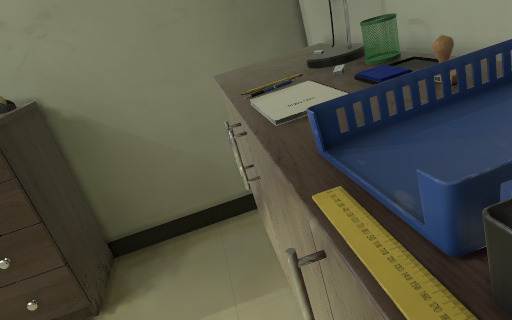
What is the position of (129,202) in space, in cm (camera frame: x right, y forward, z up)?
(-60.4, 172.8, -20.3)

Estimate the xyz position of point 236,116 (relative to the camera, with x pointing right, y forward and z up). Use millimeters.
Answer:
(-57, 1062, 128)

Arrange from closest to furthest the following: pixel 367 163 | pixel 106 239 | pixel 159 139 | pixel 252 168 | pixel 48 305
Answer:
pixel 367 163 < pixel 252 168 < pixel 48 305 < pixel 159 139 < pixel 106 239

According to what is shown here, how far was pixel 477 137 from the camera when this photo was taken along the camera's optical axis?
0.40m

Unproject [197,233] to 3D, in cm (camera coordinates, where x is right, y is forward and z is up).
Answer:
(-29.1, 180.1, -36.6)

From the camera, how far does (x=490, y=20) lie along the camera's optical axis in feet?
2.12

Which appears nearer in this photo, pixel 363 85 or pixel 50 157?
pixel 363 85

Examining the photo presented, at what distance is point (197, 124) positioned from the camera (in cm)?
166.6

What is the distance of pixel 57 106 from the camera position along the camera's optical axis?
1.52m

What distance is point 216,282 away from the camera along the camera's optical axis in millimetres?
1429

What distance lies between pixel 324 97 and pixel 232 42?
100.9 centimetres

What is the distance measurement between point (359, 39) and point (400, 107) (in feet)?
2.44

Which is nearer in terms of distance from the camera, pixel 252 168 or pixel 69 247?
pixel 252 168

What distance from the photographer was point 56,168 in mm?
1497

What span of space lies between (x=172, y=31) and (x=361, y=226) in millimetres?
1410

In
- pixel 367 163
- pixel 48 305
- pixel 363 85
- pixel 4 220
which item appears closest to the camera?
pixel 367 163

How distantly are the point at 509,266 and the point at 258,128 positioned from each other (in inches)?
19.44

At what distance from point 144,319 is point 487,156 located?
132.4 cm

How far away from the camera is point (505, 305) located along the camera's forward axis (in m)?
0.20

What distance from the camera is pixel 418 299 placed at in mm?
231

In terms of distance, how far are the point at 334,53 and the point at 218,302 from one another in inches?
37.29

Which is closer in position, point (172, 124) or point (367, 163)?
point (367, 163)

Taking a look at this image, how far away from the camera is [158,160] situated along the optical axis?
1687 mm
